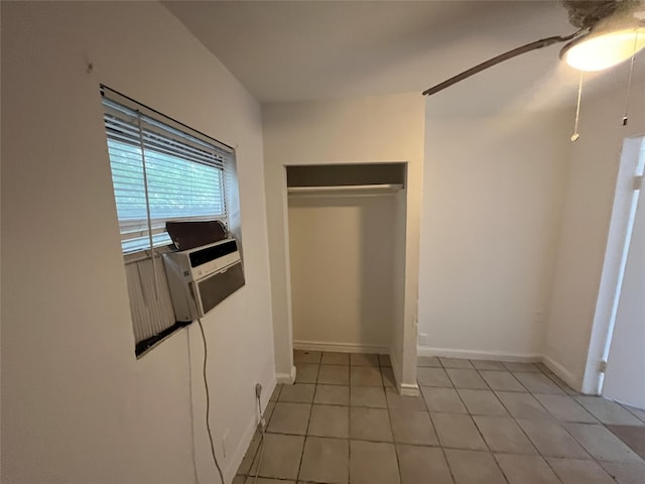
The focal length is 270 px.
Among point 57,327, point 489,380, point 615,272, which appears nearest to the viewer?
point 57,327

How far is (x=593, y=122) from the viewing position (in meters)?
2.15

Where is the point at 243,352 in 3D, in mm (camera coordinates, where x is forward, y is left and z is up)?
(1726, 510, -711)

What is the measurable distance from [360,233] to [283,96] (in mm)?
1399

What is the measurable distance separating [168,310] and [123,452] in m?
0.47

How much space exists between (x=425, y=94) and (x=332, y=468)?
8.08ft

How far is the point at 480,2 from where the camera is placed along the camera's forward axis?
1.07 metres

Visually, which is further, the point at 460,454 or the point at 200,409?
the point at 460,454

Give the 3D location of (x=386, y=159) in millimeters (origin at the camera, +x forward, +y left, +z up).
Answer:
(2020, -483, 620)

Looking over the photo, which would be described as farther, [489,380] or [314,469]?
[489,380]

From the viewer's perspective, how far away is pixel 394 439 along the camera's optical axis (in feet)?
6.00

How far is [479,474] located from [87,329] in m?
2.11

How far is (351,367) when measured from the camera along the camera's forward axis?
2662 mm

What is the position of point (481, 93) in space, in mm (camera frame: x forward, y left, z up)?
(1956, -1160, 1086)

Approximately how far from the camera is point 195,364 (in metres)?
1.22

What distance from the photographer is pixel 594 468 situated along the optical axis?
1.60m

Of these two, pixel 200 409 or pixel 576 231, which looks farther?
pixel 576 231

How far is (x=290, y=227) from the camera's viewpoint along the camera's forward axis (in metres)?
2.78

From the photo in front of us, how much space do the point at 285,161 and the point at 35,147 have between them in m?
1.60

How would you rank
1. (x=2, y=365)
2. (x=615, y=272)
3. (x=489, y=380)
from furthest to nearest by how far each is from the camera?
(x=489, y=380) > (x=615, y=272) > (x=2, y=365)

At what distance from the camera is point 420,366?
8.68 feet

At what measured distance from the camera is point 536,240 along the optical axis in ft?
8.22

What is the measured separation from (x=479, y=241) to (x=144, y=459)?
2.79 metres
